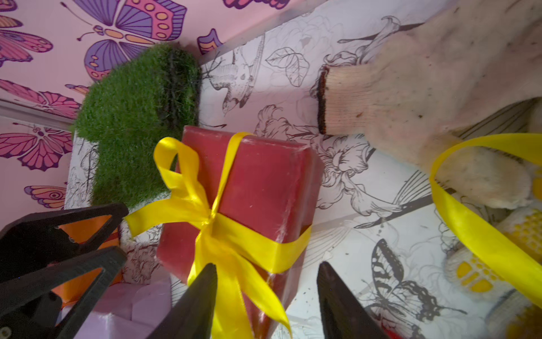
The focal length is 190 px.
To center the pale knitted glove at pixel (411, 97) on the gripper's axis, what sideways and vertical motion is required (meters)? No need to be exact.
0.12 m right, then 0.06 m up.
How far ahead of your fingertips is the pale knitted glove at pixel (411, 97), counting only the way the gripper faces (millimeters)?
105 mm.
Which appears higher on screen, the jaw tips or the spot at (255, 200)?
The spot at (255, 200).
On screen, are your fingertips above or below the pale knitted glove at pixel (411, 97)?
Below.
